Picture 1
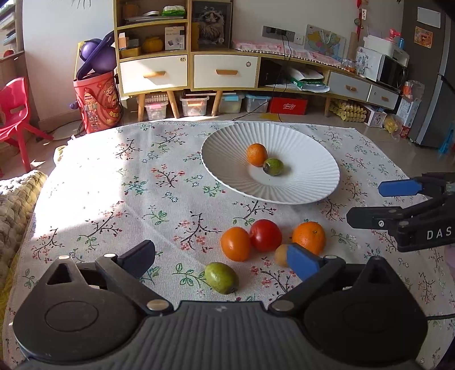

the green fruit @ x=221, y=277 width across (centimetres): 2.7
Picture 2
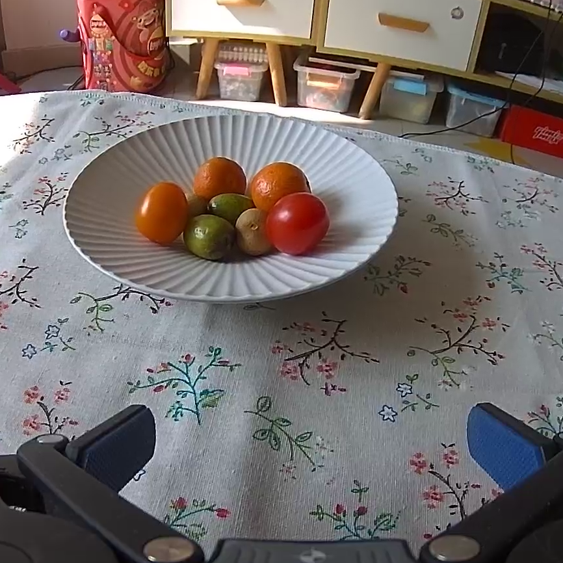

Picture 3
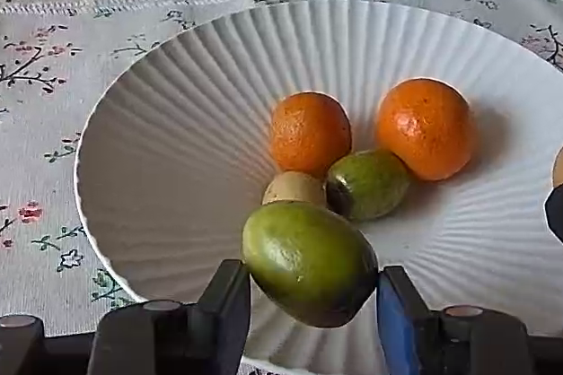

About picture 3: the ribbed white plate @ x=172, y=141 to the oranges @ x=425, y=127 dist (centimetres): 10.2
